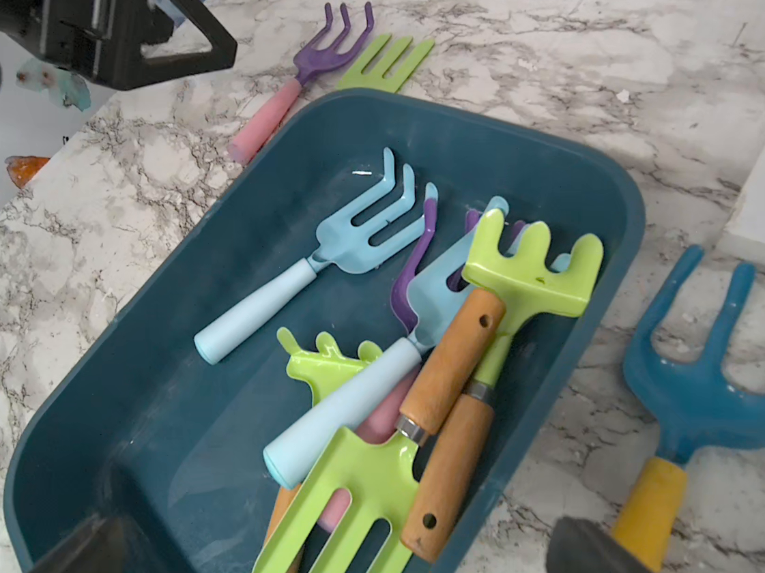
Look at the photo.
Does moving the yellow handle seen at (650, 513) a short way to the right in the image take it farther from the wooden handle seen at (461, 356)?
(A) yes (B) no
(A) yes

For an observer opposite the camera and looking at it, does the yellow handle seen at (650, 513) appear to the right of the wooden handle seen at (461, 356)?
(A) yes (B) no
(B) no

